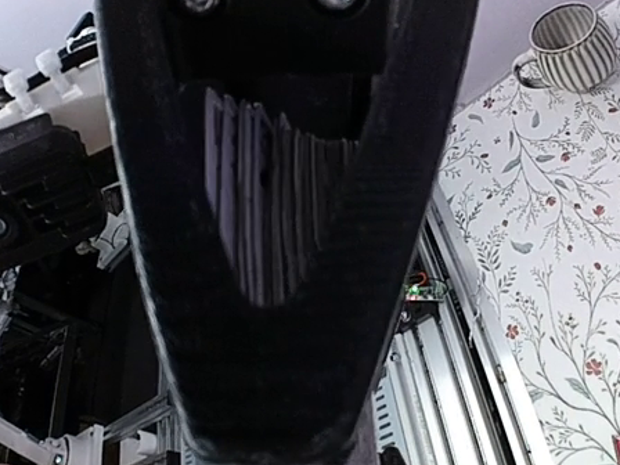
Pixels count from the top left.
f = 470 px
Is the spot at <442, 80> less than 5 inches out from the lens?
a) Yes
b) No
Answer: a) Yes
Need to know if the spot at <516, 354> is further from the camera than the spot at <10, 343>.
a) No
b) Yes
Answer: a) No
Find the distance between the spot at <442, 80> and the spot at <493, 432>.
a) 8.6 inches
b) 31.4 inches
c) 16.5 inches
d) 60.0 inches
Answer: c) 16.5 inches
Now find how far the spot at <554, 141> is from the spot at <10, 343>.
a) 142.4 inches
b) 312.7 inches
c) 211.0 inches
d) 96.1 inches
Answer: a) 142.4 inches
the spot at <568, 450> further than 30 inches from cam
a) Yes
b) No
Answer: b) No
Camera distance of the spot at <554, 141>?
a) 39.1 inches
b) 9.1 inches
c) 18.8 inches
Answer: c) 18.8 inches
